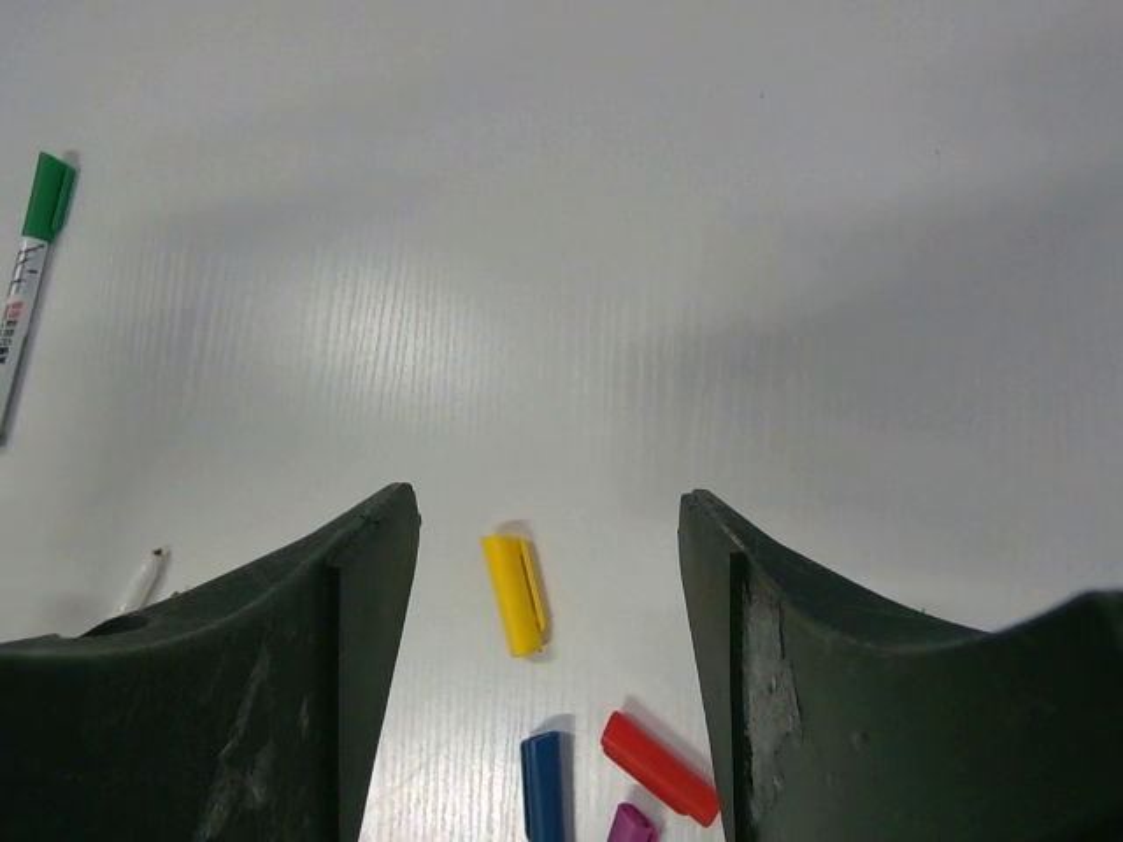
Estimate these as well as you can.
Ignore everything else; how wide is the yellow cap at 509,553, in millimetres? 14 mm
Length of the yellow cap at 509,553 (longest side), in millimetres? 39 mm
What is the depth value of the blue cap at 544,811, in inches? 8.7 in
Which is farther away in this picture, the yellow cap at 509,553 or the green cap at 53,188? The green cap
